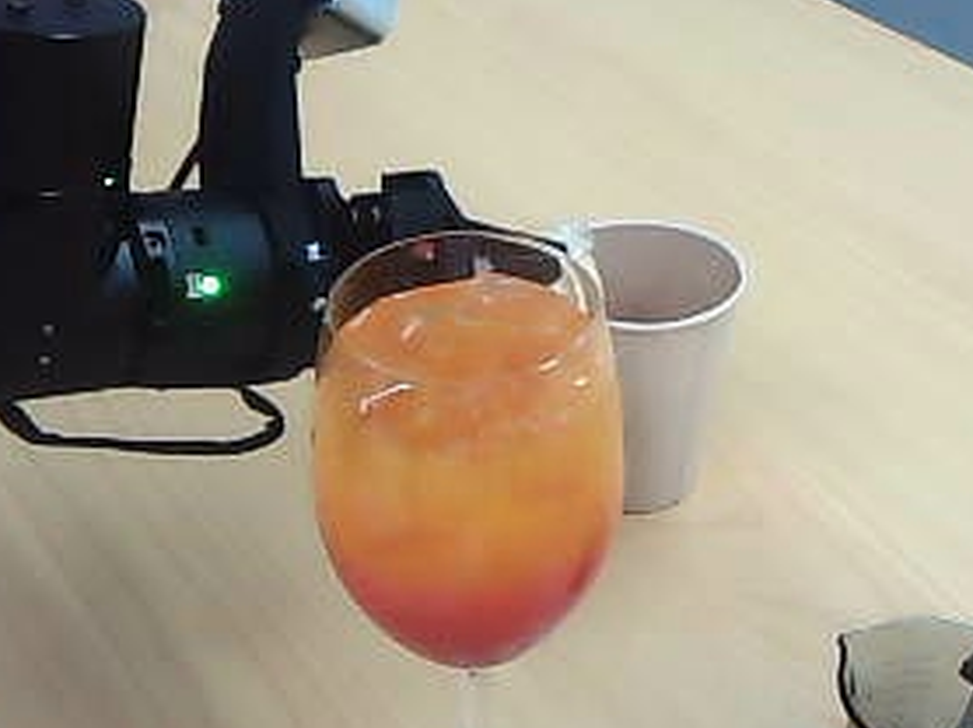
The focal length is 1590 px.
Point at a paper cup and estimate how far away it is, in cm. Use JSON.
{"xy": [656, 355], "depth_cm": 55.9}
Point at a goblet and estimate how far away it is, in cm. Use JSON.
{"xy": [470, 484], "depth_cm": 35.9}
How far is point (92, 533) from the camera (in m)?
0.59
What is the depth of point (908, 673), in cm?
46.5
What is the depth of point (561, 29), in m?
0.99
